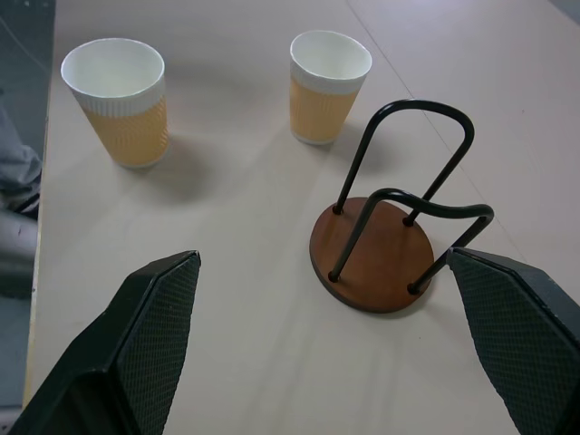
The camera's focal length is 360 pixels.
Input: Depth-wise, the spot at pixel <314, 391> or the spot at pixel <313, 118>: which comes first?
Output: the spot at pixel <314, 391>
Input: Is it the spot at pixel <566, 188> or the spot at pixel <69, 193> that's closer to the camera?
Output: the spot at pixel <69, 193>
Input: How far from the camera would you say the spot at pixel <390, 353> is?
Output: around 10.3 inches
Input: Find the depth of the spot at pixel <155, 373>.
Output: around 2.8 inches
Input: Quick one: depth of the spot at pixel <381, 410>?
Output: around 9.5 inches
